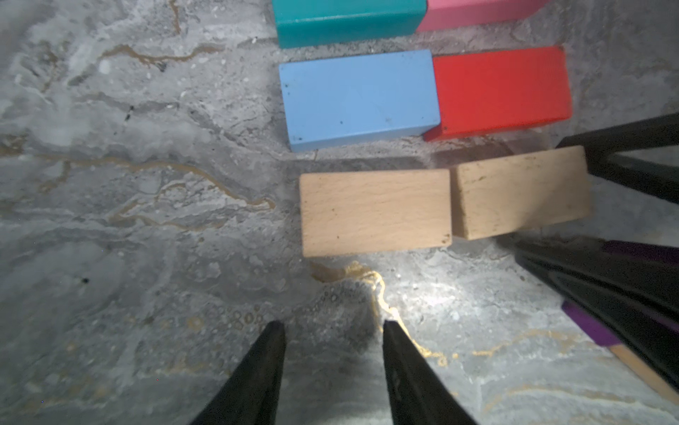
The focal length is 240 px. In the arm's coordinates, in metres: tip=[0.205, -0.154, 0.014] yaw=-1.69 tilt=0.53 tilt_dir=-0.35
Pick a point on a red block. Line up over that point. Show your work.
Red block: at (500, 90)
Where the gripper would land: (332, 327)
Error right in the picture ≈ 0.067 m
Error up in the picture ≈ 0.093 m
Picture right, in the arm's axes = (cos(yaw), sin(yaw)) = (cos(-1.69), sin(-1.69)) = (-0.119, -0.993)
Picture up, in the arm's axes = (-sin(yaw), cos(yaw)) = (0.993, -0.119)
Move = error right · picture right + error up · picture up = 0.067 · (-0.119, -0.993) + 0.093 · (0.993, -0.119) = (0.084, -0.078) m
Goal = tip + move = (0.205, -0.154) + (0.084, -0.078) = (0.289, -0.232) m
Length of the move = √(0.084² + (-0.078)²) = 0.115 m
Already lined up (within 0.02 m)? 0.115 ≥ 0.02, so no
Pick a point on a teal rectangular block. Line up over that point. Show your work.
Teal rectangular block: at (312, 22)
Where the gripper would land: (332, 327)
Error right in the picture ≈ -0.010 m
Error up in the picture ≈ 0.114 m
Picture right, in the arm's axes = (cos(yaw), sin(yaw)) = (cos(-1.69), sin(-1.69)) = (-0.119, -0.993)
Picture up, in the arm's axes = (-sin(yaw), cos(yaw)) = (0.993, -0.119)
Move = error right · picture right + error up · picture up = -0.010 · (-0.119, -0.993) + 0.114 · (0.993, -0.119) = (0.114, -0.004) m
Goal = tip + move = (0.205, -0.154) + (0.114, -0.004) = (0.319, -0.158) m
Length of the move = √(0.114² + (-0.004)²) = 0.114 m
Already lined up (within 0.02 m)? 0.114 ≥ 0.02, so no
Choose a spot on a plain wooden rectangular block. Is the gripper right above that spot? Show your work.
Plain wooden rectangular block: at (366, 211)
Where the gripper would land: (332, 327)
Error right in the picture ≈ 0.012 m
Error up in the picture ≈ 0.047 m
Picture right, in the arm's axes = (cos(yaw), sin(yaw)) = (cos(-1.69), sin(-1.69)) = (-0.119, -0.993)
Picture up, in the arm's axes = (-sin(yaw), cos(yaw)) = (0.993, -0.119)
Move = error right · picture right + error up · picture up = 0.012 · (-0.119, -0.993) + 0.047 · (0.993, -0.119) = (0.045, -0.018) m
Goal = tip + move = (0.205, -0.154) + (0.045, -0.018) = (0.250, -0.172) m
Length of the move = √(0.045² + (-0.018)²) = 0.048 m
Lined up (within 0.02 m)? 0.048 ≥ 0.02, so no
